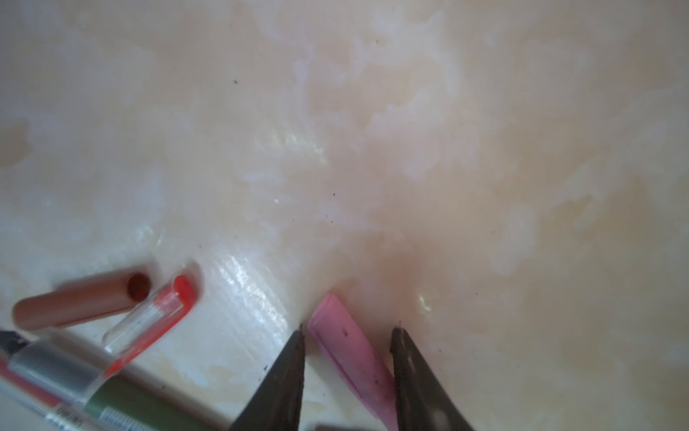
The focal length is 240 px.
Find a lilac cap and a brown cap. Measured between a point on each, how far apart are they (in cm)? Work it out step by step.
Lilac cap: at (346, 347), depth ≈ 9.1 cm
Brown cap: at (81, 298), depth ≈ 8.6 cm
Offset across the image ≈ 9.6 cm
Depth offset = 9.1 - 8.6 = 0.5 cm
Distance = √(offset across the image² + depth offset²) = √(9.6² + 0.5²) = 9.6 cm
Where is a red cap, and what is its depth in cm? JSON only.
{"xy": [156, 317], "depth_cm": 9.1}
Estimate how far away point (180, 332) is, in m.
0.10
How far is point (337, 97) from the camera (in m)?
0.08
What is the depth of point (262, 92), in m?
0.08
